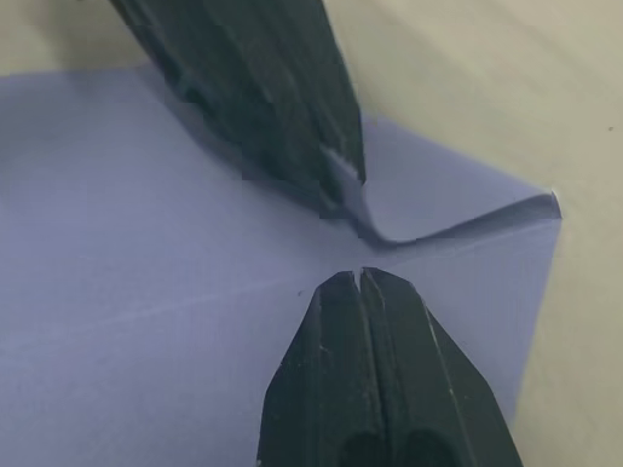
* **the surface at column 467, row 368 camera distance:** 6.6 centimetres
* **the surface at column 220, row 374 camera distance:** 9.0 centimetres
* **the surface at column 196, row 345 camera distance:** 9.3 centimetres
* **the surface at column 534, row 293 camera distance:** 10.3 centimetres
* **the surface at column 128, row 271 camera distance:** 9.9 centimetres
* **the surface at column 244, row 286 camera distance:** 10.0 centimetres
